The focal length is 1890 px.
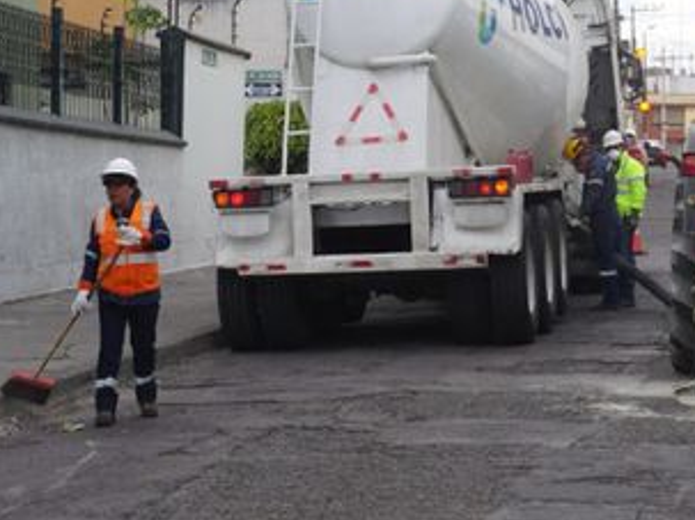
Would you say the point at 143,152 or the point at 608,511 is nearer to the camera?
the point at 608,511

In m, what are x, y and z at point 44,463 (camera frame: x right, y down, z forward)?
(-1.58, 1.07, 9.86)

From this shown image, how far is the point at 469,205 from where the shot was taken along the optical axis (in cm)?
1437

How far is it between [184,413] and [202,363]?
3.31 metres

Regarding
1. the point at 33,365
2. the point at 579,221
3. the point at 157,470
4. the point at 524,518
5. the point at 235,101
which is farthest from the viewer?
the point at 235,101

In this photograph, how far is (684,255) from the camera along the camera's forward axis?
40.6 feet

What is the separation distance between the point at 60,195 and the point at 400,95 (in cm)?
651

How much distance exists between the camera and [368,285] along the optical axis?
15.4 metres

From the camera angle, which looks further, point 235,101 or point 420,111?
point 235,101

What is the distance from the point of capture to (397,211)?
1461 cm

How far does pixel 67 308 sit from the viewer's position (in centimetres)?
1845

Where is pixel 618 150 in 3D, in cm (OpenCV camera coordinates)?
(278, -113, 1954)

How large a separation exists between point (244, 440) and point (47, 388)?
1.12 meters

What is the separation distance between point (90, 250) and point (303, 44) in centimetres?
437

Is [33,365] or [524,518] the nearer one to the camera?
[524,518]

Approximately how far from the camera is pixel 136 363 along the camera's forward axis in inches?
449

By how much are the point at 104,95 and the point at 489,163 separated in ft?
24.0

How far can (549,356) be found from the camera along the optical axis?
578 inches

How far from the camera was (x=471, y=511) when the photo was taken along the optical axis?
26.1 ft

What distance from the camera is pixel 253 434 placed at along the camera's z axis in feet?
34.3

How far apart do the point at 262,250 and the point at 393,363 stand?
134 centimetres

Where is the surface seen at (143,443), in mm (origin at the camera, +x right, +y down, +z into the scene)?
(-1118, 1005, 10362)

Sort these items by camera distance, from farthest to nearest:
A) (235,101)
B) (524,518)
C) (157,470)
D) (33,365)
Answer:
1. (235,101)
2. (33,365)
3. (157,470)
4. (524,518)
